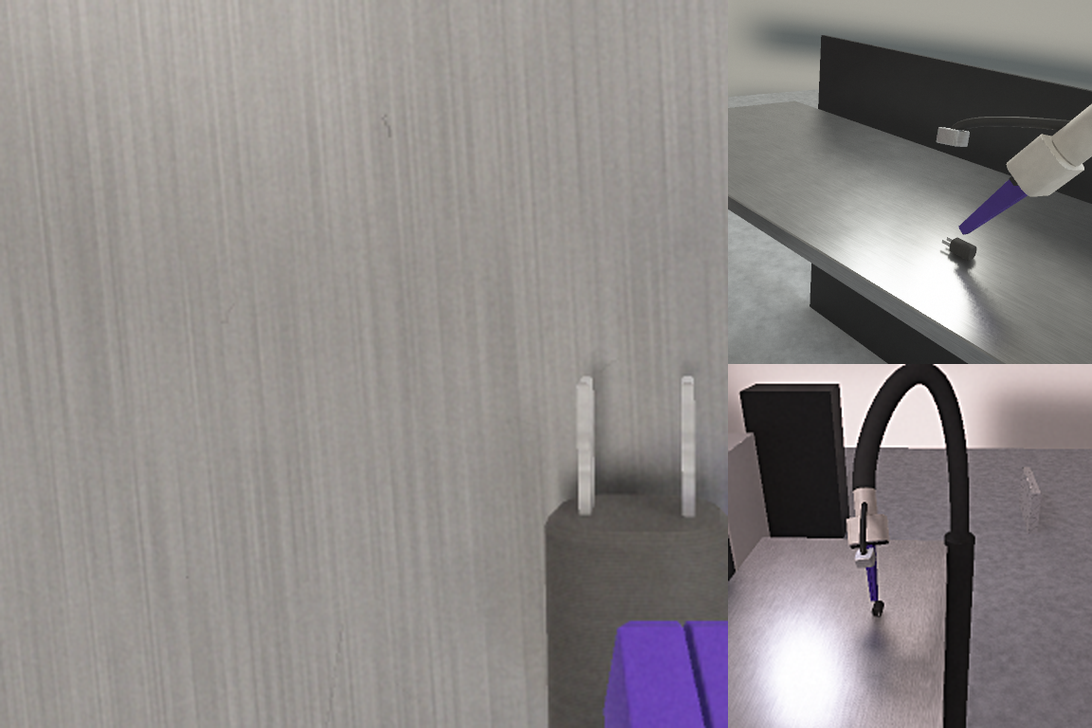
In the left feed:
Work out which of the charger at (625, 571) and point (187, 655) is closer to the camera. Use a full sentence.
For the charger at (625, 571) versus point (187, 655), closer to the camera is the charger at (625, 571).
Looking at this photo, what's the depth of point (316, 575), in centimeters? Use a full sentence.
Point (316, 575) appears at a camera distance of 17.0 centimeters.
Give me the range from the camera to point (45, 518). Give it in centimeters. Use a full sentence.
In this image, the depth of point (45, 518) is roughly 18.1 centimeters.
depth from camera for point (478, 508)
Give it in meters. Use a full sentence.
The camera sees point (478, 508) at a depth of 0.162 meters.
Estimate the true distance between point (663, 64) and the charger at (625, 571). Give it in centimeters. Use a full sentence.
distance from point (663, 64) to the charger at (625, 571) is roughly 6.5 centimeters
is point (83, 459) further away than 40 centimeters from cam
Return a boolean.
False
